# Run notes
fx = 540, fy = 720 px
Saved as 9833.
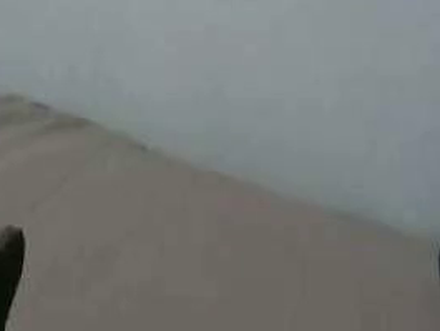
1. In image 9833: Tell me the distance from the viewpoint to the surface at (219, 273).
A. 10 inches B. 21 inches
B.
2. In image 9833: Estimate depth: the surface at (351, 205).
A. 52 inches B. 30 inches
B.
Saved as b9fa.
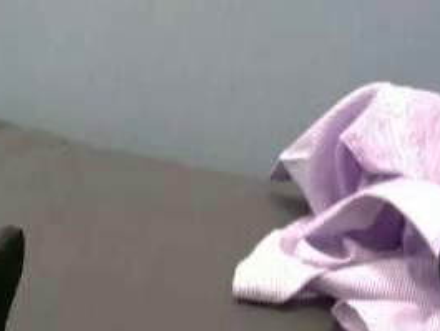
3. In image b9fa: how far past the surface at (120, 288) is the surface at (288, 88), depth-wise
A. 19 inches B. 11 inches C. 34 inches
B.
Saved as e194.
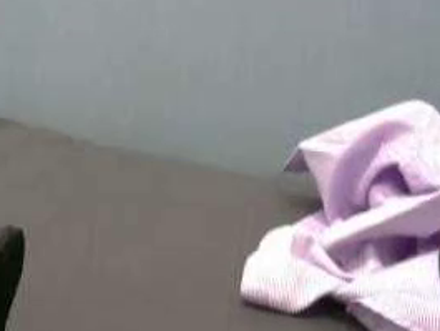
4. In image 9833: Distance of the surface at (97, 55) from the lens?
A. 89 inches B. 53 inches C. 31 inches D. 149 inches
C.
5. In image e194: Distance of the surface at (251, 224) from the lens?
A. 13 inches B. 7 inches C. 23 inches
C.
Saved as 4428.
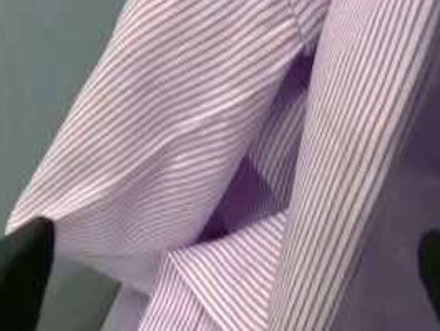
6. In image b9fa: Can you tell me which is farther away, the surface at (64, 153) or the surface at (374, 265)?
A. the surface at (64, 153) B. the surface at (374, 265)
A.
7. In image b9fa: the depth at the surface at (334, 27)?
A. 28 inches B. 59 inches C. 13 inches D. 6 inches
A.
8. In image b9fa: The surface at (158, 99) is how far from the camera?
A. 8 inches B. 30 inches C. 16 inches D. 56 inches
B.
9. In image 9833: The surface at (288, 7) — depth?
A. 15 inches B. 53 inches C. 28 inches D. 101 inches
C.
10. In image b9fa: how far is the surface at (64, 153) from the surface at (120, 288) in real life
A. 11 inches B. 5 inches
A.
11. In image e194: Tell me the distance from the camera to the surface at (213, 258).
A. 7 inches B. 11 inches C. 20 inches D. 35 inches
C.
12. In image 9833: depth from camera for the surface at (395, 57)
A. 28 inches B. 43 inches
A.
